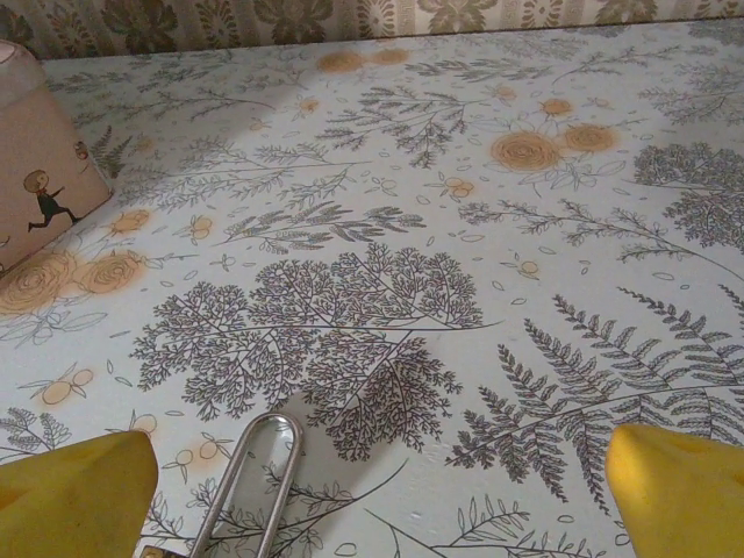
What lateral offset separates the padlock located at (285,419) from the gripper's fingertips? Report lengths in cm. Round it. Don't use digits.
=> left four centimetres
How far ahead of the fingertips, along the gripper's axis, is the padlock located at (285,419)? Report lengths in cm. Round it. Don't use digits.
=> seven centimetres
